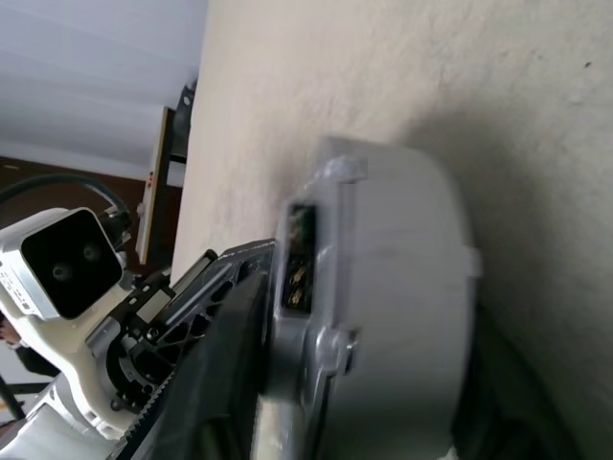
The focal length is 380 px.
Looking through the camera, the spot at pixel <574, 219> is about 7.1 cm away.
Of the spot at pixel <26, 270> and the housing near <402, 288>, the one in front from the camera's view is the housing near <402, 288>.
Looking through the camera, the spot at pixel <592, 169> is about 6.9 cm away.
